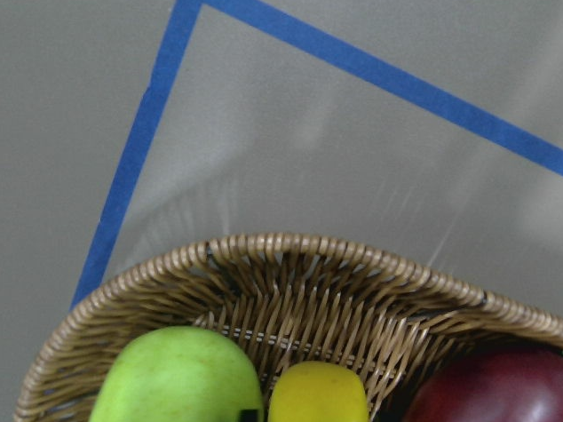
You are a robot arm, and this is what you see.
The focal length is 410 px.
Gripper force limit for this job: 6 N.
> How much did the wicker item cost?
Can't tell from the photo.
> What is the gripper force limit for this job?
The gripper force limit is 6 N.
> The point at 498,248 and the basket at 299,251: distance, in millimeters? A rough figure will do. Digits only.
105
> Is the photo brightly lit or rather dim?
Rather dim.
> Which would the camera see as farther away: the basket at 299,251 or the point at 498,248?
point at 498,248
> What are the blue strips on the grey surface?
They look like strips of blue tape.
